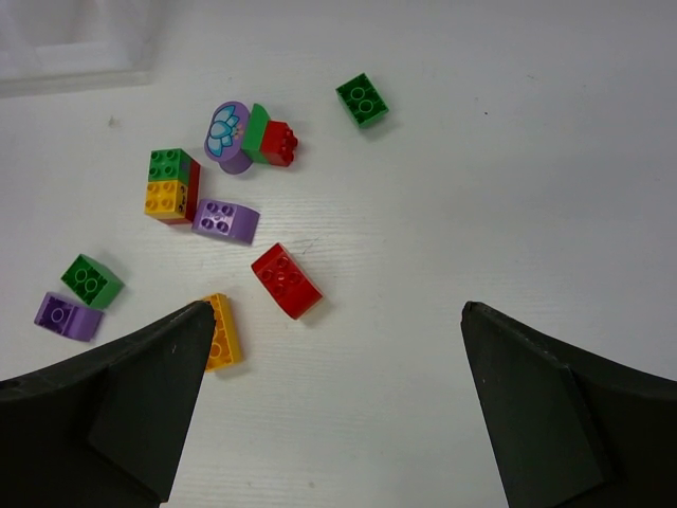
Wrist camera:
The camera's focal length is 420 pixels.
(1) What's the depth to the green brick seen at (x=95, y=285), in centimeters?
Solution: About 39.6 cm
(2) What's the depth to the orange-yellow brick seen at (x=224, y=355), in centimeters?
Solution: About 36.0 cm
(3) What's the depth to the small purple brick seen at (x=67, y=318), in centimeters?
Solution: About 39.5 cm
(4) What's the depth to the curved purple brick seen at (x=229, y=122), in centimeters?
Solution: About 39.3 cm
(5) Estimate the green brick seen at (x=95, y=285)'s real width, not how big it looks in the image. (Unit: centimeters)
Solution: About 3.6 cm
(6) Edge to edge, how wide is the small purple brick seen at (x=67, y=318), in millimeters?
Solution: About 31 mm
